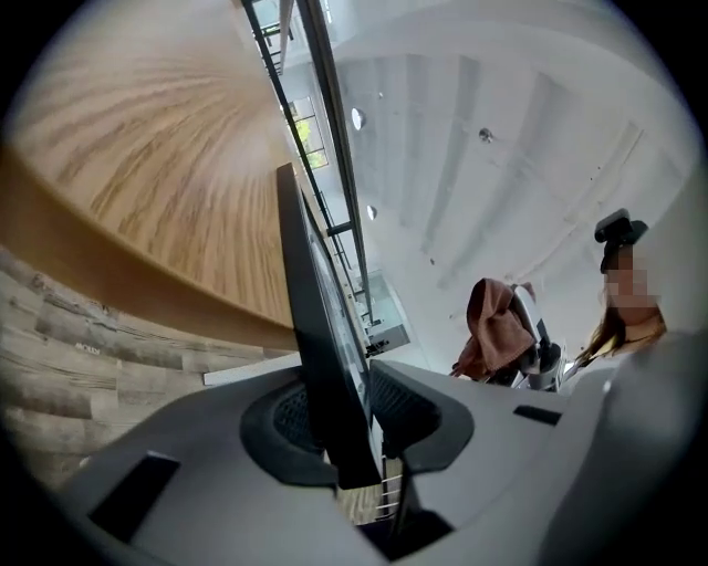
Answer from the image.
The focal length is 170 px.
Which is farther out, pixel [476, 195] or pixel [435, 303]?
(A) pixel [476, 195] (B) pixel [435, 303]
B
Please tell me the depth of pixel [378, 143] as seen from the camera.
(A) 2.70 m (B) 5.02 m
B
Could you tell me how far apart pixel [489, 257] and pixel [430, 247] really are?
(A) 1.32 m (B) 2.47 m
B
How much distance separates the camera from pixel [466, 157]?
(A) 8.54 m (B) 2.53 m (C) 4.65 m (D) 15.70 m
B
Estimate the real-world distance between pixel [466, 157] and pixel [378, 143].
(A) 2.04 m (B) 3.77 m (C) 1.10 m
B
Seen from the camera, which is farther off, pixel [489, 257] or pixel [430, 247]?
(A) pixel [430, 247] (B) pixel [489, 257]
A
